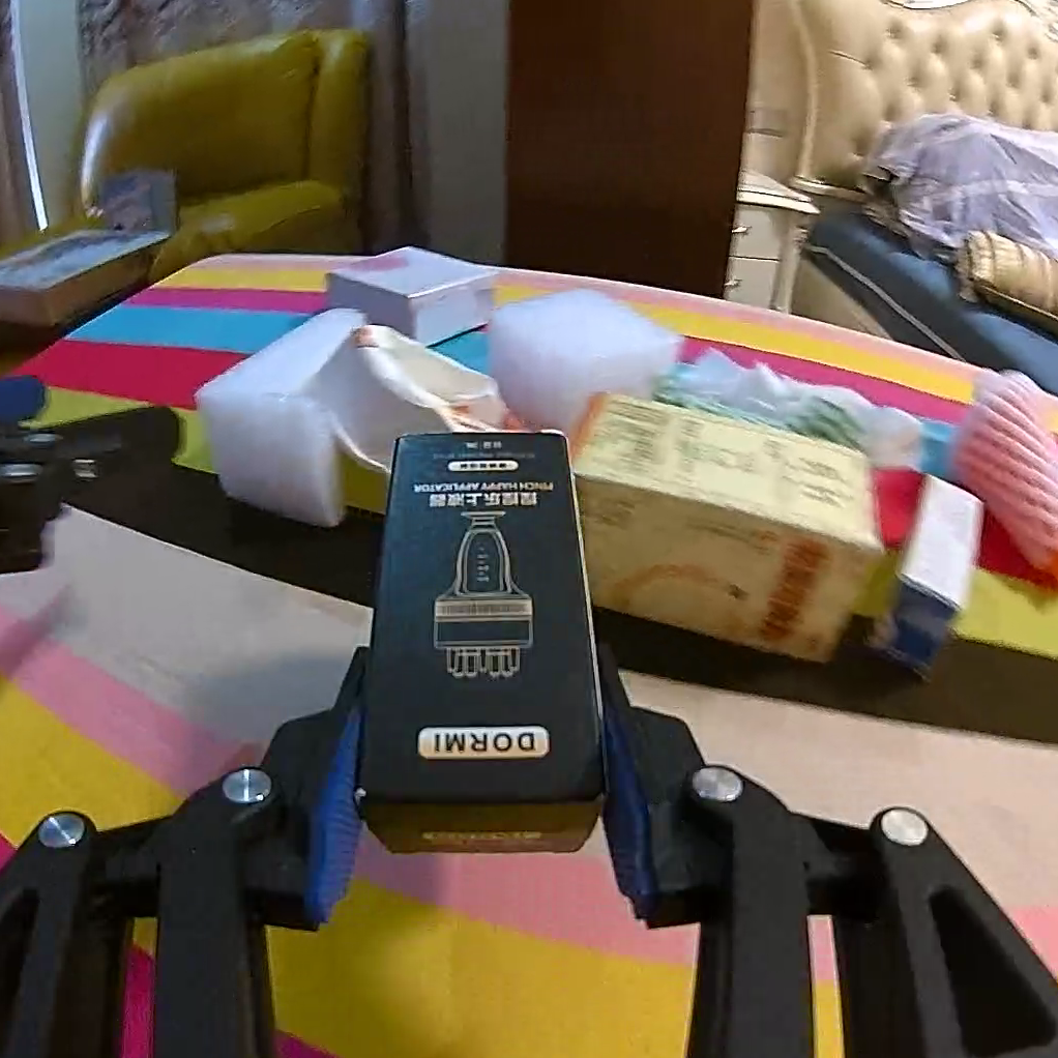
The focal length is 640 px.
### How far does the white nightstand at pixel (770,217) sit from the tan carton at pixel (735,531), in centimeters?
155.2 cm

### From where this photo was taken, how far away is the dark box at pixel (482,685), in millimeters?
104 mm

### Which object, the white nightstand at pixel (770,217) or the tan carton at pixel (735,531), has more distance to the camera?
The white nightstand

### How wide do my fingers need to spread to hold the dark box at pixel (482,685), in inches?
1.5 in

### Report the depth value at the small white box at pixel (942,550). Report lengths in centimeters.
17.8 cm

